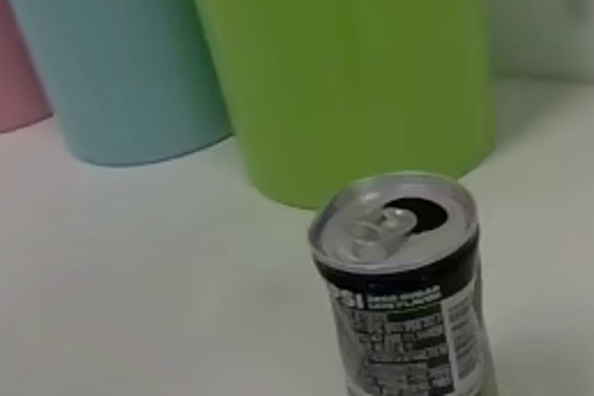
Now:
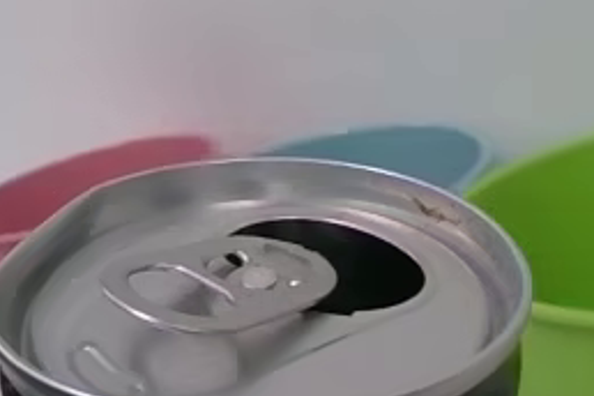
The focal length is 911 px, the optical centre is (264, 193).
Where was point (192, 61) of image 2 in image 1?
out of view
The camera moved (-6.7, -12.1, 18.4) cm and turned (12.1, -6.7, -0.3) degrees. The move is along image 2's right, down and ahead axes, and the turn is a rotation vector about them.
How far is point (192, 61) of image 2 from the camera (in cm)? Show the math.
Match in image 1: out of view, so can't triangulate
Estimated depth ≈ 53.9 cm
